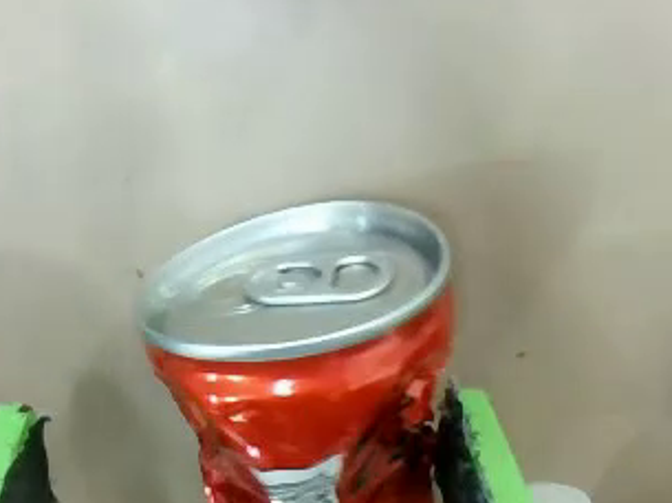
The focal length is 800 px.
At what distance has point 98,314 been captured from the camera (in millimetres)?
164

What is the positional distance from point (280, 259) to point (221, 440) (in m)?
0.033

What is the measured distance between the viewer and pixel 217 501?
0.132 m

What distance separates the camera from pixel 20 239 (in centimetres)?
15.9

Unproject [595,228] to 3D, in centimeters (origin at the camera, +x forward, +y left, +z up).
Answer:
(15.4, -5.2, 0.4)

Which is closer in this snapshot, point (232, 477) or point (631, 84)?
point (232, 477)

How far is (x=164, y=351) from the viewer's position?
0.116m

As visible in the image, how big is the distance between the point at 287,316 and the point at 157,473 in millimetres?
79

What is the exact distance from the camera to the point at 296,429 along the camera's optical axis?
115 millimetres

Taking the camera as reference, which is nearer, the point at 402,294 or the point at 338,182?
the point at 402,294

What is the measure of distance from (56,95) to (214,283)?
53 mm

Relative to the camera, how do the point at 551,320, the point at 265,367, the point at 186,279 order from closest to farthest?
the point at 265,367 → the point at 186,279 → the point at 551,320

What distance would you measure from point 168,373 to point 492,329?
73 millimetres

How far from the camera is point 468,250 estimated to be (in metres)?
0.157

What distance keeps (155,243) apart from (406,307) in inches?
2.47

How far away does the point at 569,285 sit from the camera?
0.158 m

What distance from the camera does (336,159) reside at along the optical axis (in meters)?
0.151

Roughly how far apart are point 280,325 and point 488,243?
56 millimetres

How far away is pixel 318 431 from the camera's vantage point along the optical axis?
116 mm

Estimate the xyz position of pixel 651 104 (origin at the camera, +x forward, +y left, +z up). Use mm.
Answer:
(146, -61, 28)

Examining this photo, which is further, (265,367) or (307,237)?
(307,237)

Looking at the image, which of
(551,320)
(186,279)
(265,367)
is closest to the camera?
(265,367)

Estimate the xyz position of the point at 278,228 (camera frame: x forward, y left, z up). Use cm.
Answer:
(14.6, 1.0, 0.4)
